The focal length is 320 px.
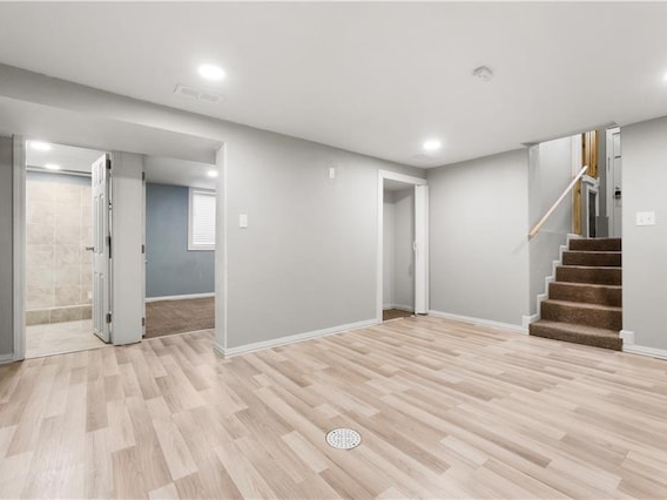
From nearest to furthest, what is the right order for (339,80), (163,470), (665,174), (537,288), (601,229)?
1. (163,470)
2. (339,80)
3. (665,174)
4. (537,288)
5. (601,229)

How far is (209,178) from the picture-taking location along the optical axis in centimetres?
642

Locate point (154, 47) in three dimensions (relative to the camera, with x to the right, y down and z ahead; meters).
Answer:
(-1.13, -1.27, 2.04)

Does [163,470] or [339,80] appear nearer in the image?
[163,470]

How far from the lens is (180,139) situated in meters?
3.08

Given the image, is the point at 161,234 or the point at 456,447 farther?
the point at 161,234

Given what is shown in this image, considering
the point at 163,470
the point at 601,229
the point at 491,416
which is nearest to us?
the point at 163,470

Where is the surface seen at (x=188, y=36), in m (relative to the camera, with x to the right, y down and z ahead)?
(-0.87, -1.28, 1.95)

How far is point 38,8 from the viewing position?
1717 mm

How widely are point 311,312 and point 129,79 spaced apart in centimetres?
279

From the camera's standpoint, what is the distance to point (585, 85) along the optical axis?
8.25 feet

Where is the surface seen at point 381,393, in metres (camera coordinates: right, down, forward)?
(0.35, 1.05, 2.36)

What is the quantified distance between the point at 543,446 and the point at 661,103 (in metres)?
3.11

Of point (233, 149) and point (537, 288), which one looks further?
point (537, 288)

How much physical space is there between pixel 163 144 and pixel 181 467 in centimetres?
286

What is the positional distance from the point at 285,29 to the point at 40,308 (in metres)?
5.25

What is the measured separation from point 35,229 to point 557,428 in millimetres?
6486

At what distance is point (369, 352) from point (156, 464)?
2120 millimetres

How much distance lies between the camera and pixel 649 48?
204cm

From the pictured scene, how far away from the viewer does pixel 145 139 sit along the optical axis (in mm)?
3061

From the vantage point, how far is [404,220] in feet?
19.0

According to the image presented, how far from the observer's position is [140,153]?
3.60 m

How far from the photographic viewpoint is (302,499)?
1.36 m
